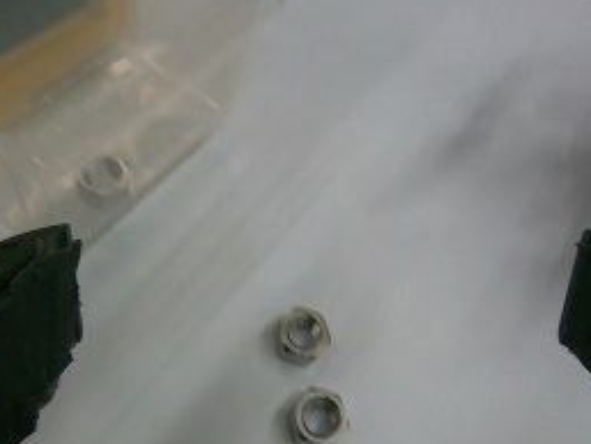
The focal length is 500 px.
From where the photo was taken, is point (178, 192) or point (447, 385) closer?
point (447, 385)

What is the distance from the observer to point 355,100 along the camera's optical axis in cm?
30.0

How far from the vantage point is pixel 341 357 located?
21.7 cm

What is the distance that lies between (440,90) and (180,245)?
0.194 meters

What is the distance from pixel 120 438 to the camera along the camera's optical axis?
0.599 feet

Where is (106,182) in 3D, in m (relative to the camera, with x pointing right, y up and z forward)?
(-0.071, 0.015, 0.184)

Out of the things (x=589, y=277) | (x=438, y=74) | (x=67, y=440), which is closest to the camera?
(x=589, y=277)

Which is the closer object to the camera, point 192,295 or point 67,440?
point 67,440

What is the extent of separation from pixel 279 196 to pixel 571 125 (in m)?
0.206

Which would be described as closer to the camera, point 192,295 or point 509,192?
point 192,295

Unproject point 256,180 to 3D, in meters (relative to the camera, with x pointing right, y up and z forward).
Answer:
(-0.020, 0.021, 0.256)

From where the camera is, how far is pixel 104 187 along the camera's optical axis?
18.5 cm

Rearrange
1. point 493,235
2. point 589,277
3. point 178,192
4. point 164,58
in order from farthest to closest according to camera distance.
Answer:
point 493,235 → point 178,192 → point 164,58 → point 589,277

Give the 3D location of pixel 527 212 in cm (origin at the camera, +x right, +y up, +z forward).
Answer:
(12.8, 0.5, 28.1)

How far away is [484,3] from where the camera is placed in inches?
14.95

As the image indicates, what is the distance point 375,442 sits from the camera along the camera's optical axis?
20.2cm

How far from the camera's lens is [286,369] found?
20.9 centimetres

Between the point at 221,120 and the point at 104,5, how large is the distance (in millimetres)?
77

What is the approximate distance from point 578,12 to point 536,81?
0.343ft

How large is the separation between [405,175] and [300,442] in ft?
0.495

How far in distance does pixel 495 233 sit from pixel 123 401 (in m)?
0.201

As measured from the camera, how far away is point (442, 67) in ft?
1.089

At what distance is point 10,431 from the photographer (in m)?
0.067
